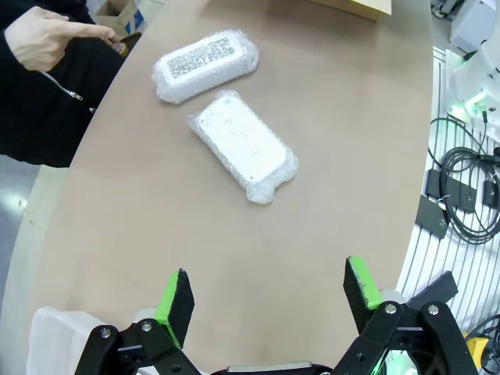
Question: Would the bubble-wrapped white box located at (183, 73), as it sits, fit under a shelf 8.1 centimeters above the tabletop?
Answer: Yes

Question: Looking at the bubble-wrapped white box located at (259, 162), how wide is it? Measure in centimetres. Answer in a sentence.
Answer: For the bubble-wrapped white box located at (259, 162), the width is 8.0 centimeters.

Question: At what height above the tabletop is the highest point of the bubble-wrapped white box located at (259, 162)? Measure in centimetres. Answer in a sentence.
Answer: The top of the bubble-wrapped white box located at (259, 162) is 5.2 centimeters above the tabletop.

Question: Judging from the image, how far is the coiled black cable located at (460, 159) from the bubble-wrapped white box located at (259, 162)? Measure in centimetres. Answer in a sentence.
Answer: The distance separating the coiled black cable located at (460, 159) and the bubble-wrapped white box located at (259, 162) is roughly 52.5 centimeters.

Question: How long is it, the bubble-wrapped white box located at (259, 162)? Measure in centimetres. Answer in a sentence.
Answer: The maximum extent of the bubble-wrapped white box located at (259, 162) is roughly 15.4 centimeters.

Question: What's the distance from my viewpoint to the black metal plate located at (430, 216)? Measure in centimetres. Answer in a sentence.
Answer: The image puts the black metal plate located at (430, 216) at a depth of 52.5 centimeters.

